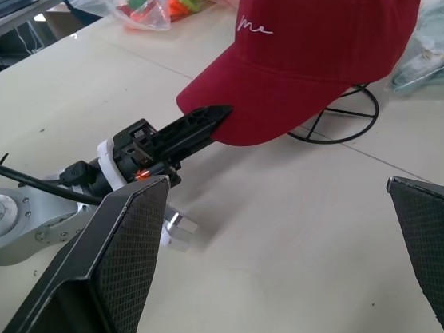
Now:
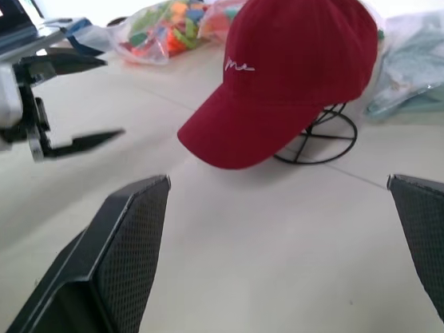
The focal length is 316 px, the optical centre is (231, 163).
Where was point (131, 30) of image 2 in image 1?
out of view
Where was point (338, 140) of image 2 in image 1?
[357, 117]
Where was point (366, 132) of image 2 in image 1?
[389, 108]
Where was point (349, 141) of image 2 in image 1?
[369, 119]
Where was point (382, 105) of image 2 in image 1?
[410, 77]
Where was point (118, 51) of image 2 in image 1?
[116, 16]
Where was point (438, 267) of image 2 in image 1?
on the gripper
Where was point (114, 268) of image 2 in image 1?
on the gripper
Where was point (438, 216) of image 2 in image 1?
on the gripper
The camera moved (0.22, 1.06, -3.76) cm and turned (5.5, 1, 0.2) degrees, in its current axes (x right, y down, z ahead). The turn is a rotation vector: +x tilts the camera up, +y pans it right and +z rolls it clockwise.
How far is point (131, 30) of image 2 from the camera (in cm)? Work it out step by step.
In image 1: out of view, so can't triangulate
Estimated depth ~ 81.6 cm
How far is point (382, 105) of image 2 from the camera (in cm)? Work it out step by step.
In image 1: (410, 77)
Lens distortion: small
Without the rotation = (410, 77) rotated by (-5.5, -1, -0.2) degrees = (399, 109)
Disparity in x = 399 - 382 = 17 px
Pixels from centre = 399 - 231 = 168 px
Depth = (focal length * move right - pixels from centre * move ahead) / disparity = (316 * 0.22 - 168 * (-3.76)) / 17 = (69.52 - (-631.68)) / 17 = 701.2 / 17 = 41.2 cm
